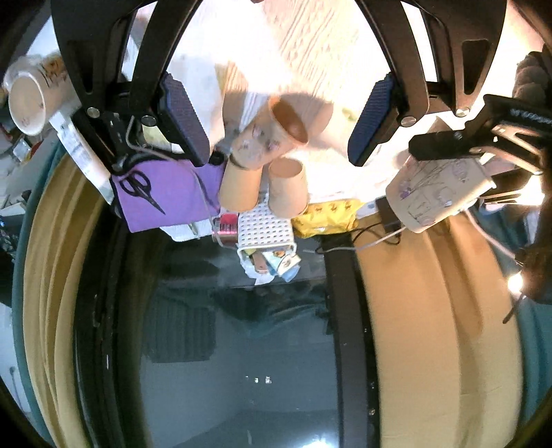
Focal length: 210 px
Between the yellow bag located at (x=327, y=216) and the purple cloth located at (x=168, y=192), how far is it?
roughly 29.0 cm
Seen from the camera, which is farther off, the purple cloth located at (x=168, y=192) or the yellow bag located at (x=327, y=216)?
the yellow bag
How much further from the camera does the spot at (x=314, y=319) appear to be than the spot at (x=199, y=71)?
roughly 27.4 cm
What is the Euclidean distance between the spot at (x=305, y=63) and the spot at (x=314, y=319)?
roughly 46.4 cm
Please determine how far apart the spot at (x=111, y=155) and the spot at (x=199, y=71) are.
roughly 19.9 cm
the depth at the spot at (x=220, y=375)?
roughly 44.7 cm
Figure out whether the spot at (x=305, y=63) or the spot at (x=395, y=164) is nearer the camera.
the spot at (x=305, y=63)
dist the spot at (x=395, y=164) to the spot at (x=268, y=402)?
roughly 59.5 cm
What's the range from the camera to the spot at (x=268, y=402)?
roughly 36.7 cm
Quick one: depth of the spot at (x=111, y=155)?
roughly 23.4 cm
